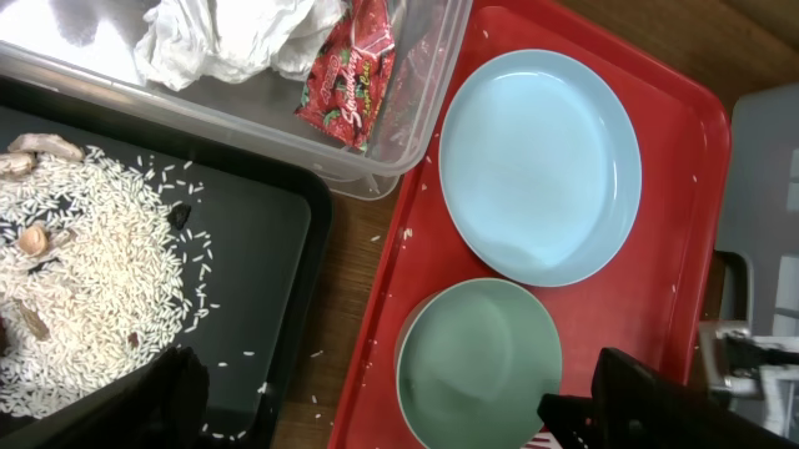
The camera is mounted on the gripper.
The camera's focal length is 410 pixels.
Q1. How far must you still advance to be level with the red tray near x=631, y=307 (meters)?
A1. 0.218

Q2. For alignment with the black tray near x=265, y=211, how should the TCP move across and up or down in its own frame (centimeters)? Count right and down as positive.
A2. -9.0, 3.7

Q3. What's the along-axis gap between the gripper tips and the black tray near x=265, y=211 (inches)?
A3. 6.9

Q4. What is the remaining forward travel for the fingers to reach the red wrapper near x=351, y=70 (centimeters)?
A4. 22.1

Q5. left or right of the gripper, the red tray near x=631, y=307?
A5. right

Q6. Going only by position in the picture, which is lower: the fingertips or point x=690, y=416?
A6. point x=690, y=416

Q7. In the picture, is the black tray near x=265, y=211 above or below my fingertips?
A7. above

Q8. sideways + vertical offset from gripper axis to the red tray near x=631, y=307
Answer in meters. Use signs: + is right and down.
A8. 0.204, 0.149

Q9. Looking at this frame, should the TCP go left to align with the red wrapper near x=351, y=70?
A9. yes

